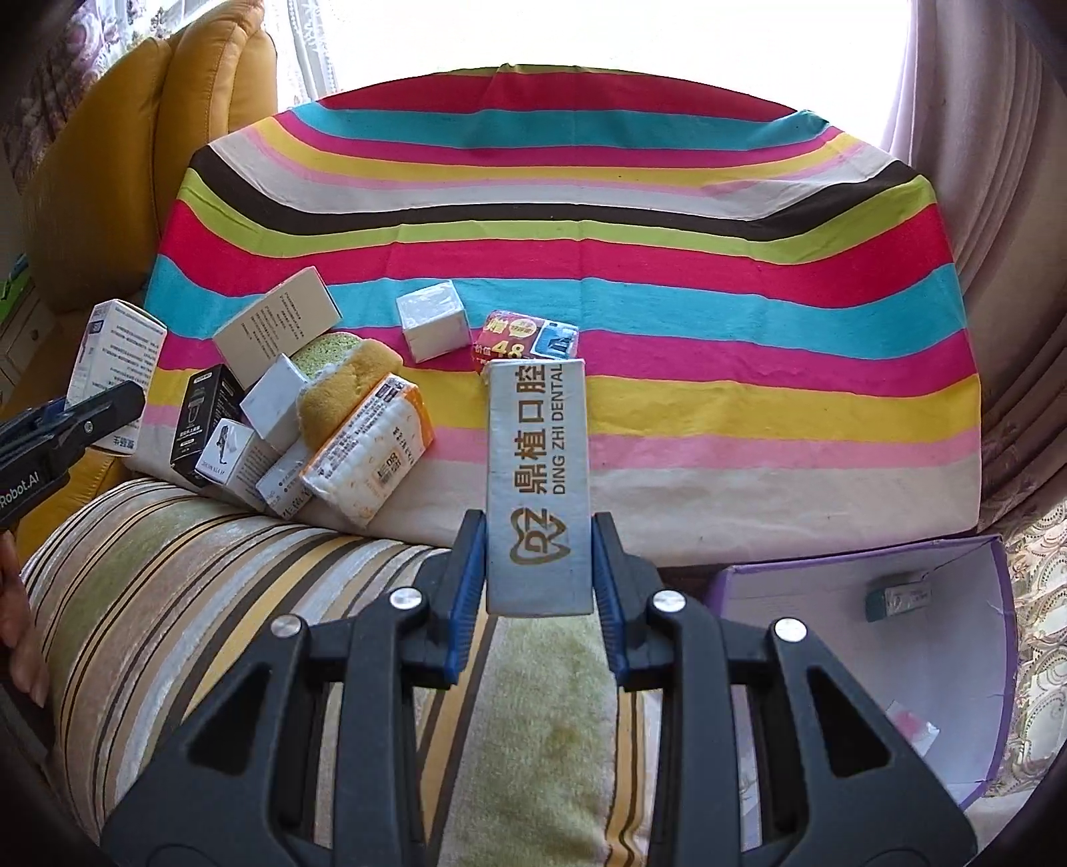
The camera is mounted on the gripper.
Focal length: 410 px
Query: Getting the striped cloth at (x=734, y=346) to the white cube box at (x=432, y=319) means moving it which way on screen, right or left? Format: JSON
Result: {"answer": "left"}
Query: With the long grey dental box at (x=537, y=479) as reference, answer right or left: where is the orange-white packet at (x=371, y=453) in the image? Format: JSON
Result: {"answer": "left"}
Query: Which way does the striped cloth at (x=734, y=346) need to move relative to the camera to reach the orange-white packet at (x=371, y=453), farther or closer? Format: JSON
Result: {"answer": "closer"}
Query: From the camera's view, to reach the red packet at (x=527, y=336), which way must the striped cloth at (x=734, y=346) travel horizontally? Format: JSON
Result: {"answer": "left"}
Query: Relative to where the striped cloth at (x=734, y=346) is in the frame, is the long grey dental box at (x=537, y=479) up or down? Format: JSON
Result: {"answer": "down"}
